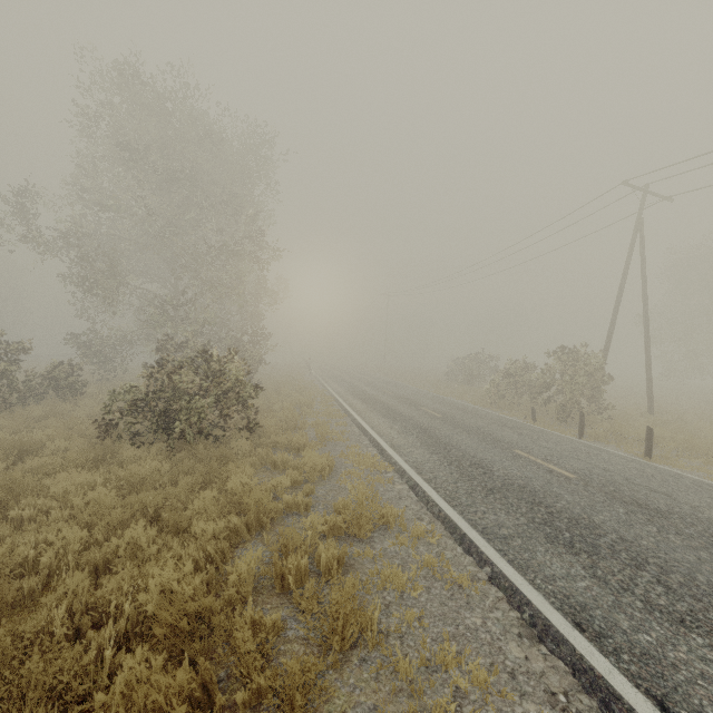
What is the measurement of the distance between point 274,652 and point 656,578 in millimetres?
4823

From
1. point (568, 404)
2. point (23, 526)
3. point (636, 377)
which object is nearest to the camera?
point (23, 526)

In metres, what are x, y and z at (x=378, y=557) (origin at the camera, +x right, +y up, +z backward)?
(0.32, -2.97, -5.27)

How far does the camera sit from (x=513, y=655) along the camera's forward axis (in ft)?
12.0

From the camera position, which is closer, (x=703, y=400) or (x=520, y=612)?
(x=520, y=612)

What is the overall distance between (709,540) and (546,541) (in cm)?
260

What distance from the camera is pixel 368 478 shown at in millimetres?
8484

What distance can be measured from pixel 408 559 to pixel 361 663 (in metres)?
1.90

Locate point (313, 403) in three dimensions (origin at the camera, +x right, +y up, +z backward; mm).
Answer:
(-2145, -2368, -17828)

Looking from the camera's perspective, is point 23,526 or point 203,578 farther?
point 23,526

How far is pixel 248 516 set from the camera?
5812 millimetres

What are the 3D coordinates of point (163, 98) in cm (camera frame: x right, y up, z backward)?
(-975, 1301, -1798)

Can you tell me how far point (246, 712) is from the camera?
299cm

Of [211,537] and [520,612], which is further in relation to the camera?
[211,537]

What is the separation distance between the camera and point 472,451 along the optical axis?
33.4 ft

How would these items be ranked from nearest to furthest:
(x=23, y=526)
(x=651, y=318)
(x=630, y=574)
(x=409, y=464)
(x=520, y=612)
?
(x=520, y=612) < (x=630, y=574) < (x=23, y=526) < (x=409, y=464) < (x=651, y=318)

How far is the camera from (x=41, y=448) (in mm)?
9844

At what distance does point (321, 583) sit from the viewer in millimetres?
4645

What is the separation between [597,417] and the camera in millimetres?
16391

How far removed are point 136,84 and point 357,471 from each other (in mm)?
24103

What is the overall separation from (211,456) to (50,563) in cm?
395

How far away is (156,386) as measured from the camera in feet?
34.6

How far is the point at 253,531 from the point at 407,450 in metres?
5.47
